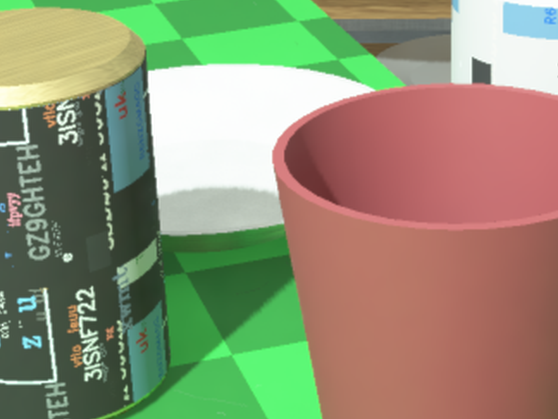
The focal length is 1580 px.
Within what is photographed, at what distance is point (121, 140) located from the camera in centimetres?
43.6

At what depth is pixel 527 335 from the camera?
372 millimetres

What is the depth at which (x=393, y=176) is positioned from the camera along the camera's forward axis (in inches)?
17.12

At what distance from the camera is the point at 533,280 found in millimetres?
363

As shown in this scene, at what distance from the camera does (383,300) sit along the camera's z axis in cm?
36.9

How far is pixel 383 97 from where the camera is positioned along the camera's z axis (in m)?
0.43

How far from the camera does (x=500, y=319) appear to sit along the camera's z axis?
0.37 meters

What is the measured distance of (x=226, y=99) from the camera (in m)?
0.66

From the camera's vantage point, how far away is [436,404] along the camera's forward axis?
381mm
